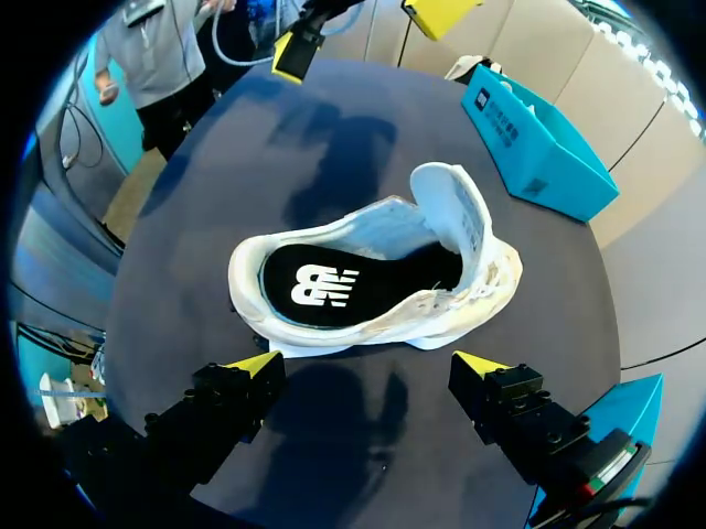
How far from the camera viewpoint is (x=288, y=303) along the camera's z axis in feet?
0.448

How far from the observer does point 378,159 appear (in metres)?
0.326

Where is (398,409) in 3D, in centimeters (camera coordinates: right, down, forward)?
(3.0, 13.7, 20.0)

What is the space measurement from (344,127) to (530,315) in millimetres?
422

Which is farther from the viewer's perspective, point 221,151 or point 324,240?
point 221,151

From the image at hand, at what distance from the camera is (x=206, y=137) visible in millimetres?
312

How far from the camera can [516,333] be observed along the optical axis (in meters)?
0.248

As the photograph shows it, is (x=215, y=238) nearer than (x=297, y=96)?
Yes

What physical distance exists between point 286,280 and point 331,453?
17.6 cm

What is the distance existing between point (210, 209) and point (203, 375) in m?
0.276

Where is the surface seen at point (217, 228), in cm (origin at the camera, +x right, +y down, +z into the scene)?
(-19.1, -5.4, 24.6)

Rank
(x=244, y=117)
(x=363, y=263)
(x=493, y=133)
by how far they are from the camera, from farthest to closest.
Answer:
1. (x=493, y=133)
2. (x=244, y=117)
3. (x=363, y=263)

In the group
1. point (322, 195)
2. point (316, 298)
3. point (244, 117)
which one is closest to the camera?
point (316, 298)

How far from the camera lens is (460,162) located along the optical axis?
1.171 feet

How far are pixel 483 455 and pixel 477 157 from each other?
48.6 cm

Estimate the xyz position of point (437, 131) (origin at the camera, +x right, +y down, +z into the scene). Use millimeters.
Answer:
(137, -278, 389)

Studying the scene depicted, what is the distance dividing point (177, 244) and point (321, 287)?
0.236 meters

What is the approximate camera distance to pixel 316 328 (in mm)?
143

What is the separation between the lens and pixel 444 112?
43.4 centimetres

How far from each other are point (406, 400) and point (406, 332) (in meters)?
0.096

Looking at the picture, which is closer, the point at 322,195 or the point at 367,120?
the point at 322,195

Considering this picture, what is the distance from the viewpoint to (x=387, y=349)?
223mm

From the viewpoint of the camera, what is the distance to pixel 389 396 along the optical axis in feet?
0.672
